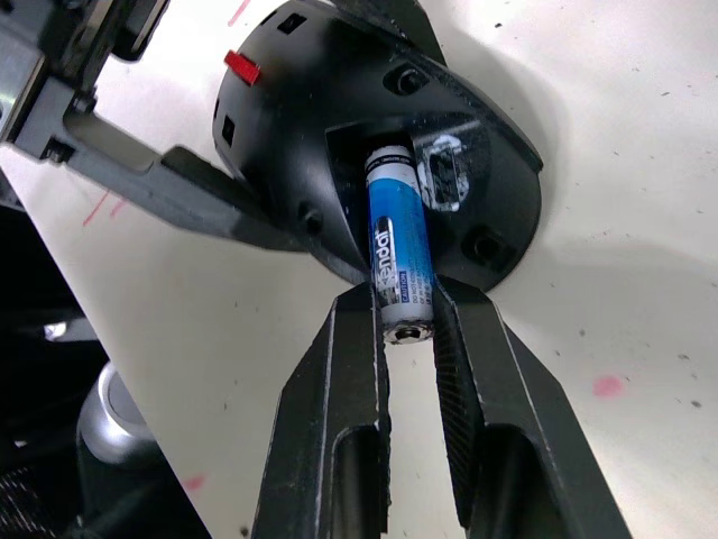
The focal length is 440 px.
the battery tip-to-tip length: 5cm
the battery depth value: 10cm
